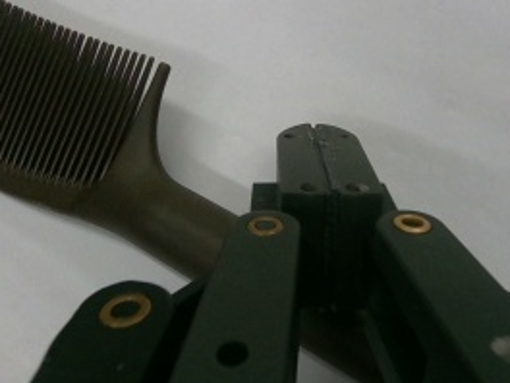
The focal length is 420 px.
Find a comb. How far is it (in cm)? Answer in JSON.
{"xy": [29, 99], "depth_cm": 11.5}
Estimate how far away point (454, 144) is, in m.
0.110
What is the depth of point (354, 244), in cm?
7.8
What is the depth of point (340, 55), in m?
0.121
